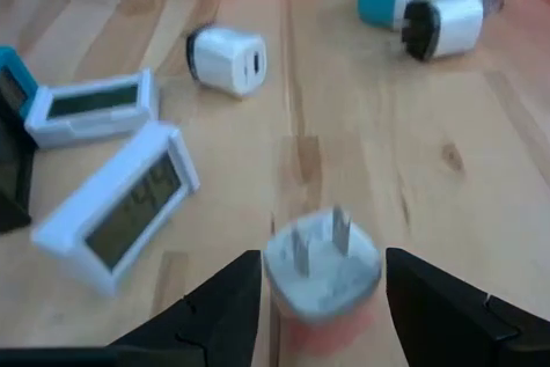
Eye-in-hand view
Jaw opening for the small white plug at (321, 269)?
Answer:
~2.9 cm
Please estimate the real-world length of the white cube at (227, 58), taking its longest visible dimension.
Answer:
~4.5 cm
To pick up the white cube at (227, 58), how wide is it across?
Answer:
~3.2 cm
Which of the small white plug at (321, 269) and the white cube at (227, 58) is at the front, depth-wise?
Answer:
the small white plug
